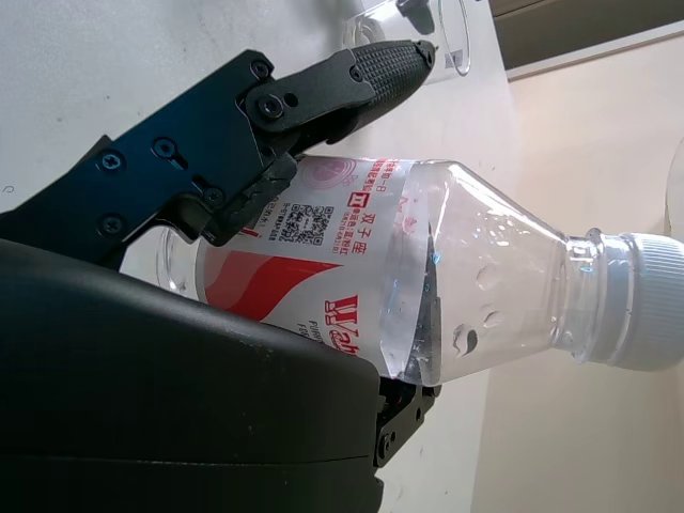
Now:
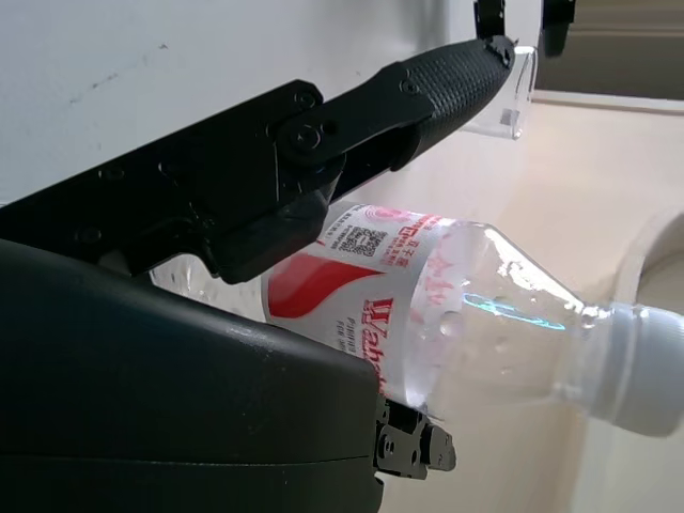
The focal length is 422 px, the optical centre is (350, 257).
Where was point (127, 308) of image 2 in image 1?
on the gripper
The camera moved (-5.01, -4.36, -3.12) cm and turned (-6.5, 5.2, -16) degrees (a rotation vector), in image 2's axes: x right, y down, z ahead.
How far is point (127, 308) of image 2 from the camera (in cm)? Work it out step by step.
Match in image 1: it moves with the camera, so can't triangulate
Estimated depth ≈ 5.3 cm
